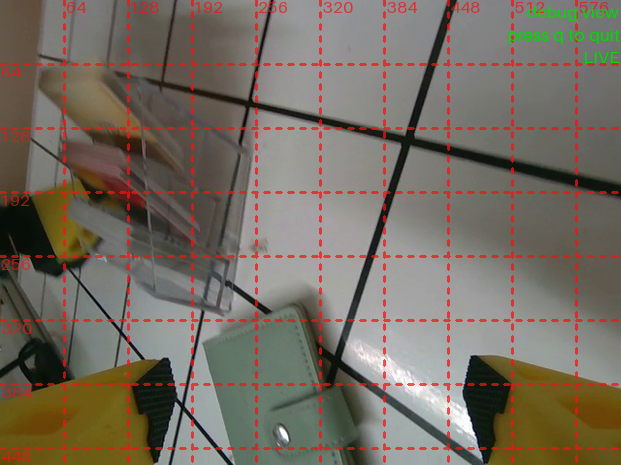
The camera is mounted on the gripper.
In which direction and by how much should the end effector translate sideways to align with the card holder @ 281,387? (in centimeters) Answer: Left: 1.6 cm
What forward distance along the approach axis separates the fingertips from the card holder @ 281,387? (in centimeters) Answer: 6.1 cm
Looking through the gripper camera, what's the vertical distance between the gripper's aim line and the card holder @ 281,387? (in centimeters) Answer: Down: 7.0 cm
